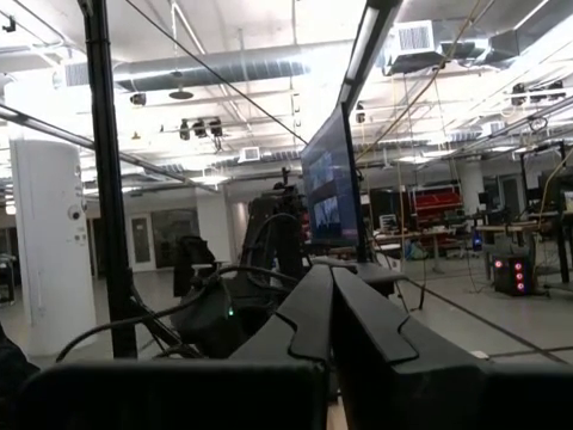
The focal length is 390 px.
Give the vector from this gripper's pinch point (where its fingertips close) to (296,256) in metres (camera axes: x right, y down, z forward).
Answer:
(0.005, 0.052, 0.558)

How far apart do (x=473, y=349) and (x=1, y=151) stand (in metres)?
5.683

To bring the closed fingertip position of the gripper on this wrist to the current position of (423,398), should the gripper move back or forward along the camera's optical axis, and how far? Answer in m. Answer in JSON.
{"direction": "back", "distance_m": 0.061}

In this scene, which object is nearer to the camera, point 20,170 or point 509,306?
point 20,170

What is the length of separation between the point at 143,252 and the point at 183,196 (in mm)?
891

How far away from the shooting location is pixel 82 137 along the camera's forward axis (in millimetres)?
3948

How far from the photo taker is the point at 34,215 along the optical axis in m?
3.592

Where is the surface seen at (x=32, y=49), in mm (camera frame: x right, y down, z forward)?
(-2196, -1432, 3392)

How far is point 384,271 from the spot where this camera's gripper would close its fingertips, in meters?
1.312

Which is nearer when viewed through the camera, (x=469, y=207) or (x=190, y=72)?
(x=190, y=72)

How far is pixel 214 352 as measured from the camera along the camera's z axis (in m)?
0.412

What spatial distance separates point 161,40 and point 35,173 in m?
1.697

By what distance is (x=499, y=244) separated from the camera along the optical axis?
16.658ft

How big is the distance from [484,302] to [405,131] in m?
2.415

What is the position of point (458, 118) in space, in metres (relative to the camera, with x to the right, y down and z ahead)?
(2.338, -1.300, 5.197)

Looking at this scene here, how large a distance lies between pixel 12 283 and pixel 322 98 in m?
4.625

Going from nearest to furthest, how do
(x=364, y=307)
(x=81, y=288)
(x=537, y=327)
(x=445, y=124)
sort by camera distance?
(x=364, y=307) < (x=537, y=327) < (x=81, y=288) < (x=445, y=124)

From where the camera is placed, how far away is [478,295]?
4530 mm

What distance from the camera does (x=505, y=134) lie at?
17.187ft

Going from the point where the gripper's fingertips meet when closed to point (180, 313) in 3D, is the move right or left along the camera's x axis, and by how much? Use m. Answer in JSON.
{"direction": "left", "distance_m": 0.130}

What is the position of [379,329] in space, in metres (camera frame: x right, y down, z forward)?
(0.017, 0.020, 0.069)

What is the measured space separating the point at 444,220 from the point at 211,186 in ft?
10.599

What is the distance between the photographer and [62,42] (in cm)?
336.8

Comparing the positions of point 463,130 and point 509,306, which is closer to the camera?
point 509,306

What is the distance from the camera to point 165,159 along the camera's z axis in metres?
5.227

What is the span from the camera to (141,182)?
515.6cm

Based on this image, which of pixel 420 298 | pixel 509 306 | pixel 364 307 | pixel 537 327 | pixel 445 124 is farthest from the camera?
pixel 445 124
